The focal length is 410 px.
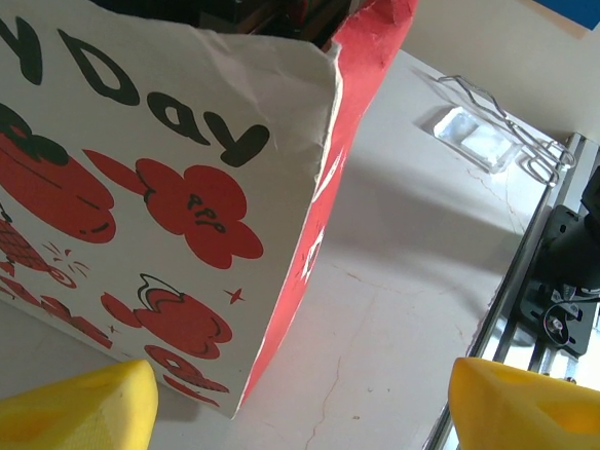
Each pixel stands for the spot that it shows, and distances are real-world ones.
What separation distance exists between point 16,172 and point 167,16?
0.324 feet

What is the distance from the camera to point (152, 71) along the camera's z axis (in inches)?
3.60

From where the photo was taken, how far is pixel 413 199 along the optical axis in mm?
449

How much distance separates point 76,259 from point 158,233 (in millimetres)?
69

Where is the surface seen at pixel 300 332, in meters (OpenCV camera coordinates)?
(0.000, 0.086, 0.322)

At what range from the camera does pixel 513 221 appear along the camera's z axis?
467mm

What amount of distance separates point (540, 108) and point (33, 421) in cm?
75.3

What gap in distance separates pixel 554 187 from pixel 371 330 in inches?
14.30

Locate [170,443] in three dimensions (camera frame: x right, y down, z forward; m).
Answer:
(-0.083, 0.140, 0.254)

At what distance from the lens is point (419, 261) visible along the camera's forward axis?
0.397 metres

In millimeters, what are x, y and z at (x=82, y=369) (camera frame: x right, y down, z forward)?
(-147, 97, 268)

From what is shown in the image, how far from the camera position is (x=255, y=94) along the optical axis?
8.7cm

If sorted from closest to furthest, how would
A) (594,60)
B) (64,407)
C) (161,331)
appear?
(64,407) < (161,331) < (594,60)

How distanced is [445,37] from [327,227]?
46.7 cm

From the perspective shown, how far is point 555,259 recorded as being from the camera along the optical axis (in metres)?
0.411

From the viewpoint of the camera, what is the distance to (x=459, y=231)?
43.6cm

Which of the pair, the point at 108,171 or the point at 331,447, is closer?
the point at 108,171

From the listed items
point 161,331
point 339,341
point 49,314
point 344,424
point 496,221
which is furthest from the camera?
point 496,221

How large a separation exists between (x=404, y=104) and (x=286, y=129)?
515 mm

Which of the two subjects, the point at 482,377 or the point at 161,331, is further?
the point at 161,331

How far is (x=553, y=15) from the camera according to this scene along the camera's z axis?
1.880 ft

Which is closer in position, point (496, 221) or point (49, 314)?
point (49, 314)

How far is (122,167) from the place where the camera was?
121 mm
